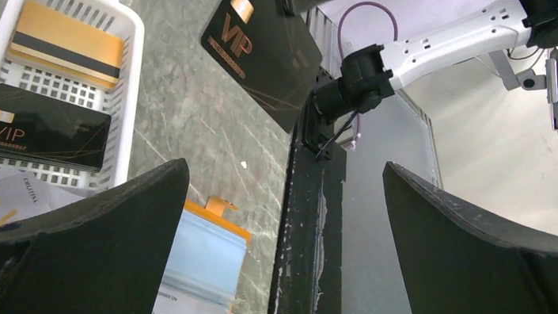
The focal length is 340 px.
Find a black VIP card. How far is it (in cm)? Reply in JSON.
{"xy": [39, 129], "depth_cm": 27.4}
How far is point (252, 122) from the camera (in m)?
0.486
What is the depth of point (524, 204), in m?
1.963
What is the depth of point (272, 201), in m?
0.454
